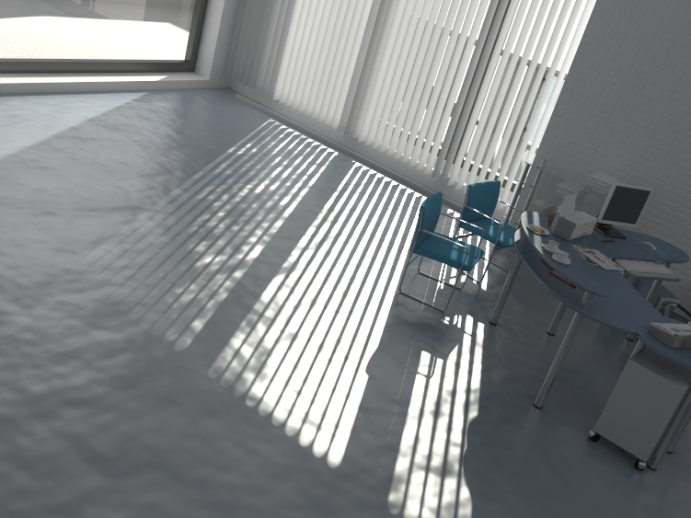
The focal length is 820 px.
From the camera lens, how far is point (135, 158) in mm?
7259

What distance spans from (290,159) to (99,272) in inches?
136

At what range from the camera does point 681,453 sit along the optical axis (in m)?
5.23

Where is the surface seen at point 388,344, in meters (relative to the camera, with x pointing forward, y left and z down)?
(5.47, -0.29, 0.58)

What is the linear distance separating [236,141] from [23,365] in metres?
4.63

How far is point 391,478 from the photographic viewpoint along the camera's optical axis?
4.20 m

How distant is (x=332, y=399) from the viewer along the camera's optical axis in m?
4.70

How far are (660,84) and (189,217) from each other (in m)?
4.12

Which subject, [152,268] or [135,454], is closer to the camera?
[135,454]

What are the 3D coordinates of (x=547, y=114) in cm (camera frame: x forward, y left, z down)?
(780, -190, -136)

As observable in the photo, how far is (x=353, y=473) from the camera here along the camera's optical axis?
13.6 ft

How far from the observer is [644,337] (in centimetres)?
479

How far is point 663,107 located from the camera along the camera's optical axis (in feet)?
23.2

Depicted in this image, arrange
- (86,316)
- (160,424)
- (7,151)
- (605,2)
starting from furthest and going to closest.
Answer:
(605,2) → (7,151) → (86,316) → (160,424)

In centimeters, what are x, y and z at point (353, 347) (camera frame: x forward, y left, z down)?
(531, -5, 58)

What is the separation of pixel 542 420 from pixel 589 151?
128 inches

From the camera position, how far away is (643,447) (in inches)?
192

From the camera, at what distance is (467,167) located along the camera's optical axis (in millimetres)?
8427

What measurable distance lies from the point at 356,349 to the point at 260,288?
0.86 m

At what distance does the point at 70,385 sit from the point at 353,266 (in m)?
2.78

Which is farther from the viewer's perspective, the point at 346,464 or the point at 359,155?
the point at 359,155

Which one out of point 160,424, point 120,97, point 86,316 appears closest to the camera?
point 160,424

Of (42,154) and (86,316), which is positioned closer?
(86,316)
